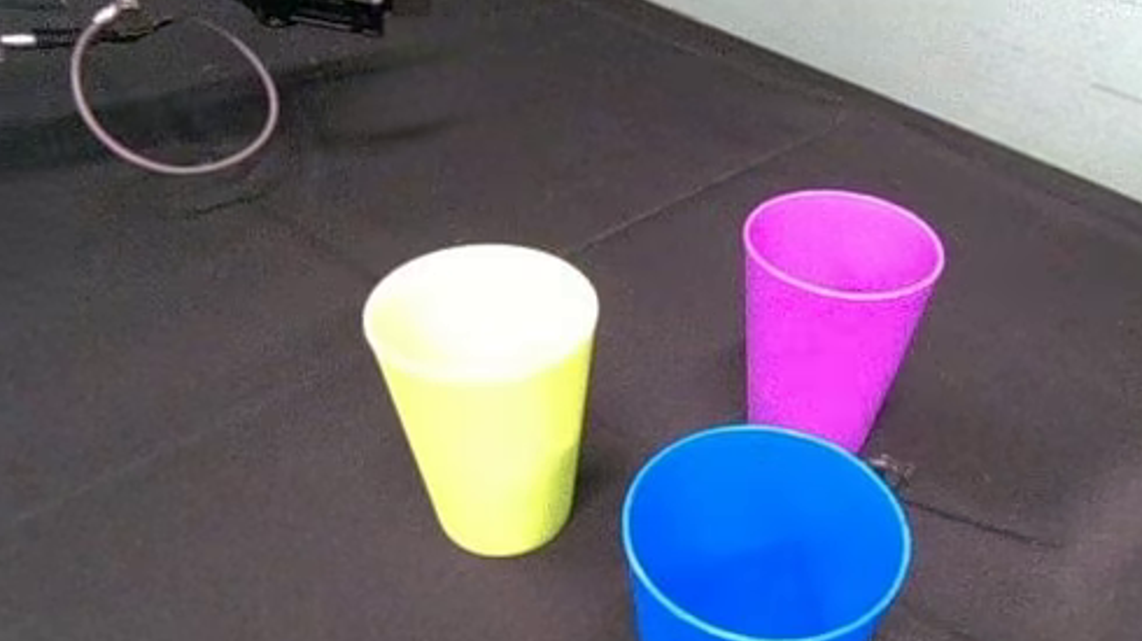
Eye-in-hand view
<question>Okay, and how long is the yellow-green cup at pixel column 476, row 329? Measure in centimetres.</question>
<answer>Approx. 9.1cm.</answer>
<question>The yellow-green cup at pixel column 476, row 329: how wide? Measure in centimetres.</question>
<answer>Approx. 5.5cm.</answer>
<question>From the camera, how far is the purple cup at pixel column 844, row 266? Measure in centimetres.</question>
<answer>Approx. 33.0cm.</answer>
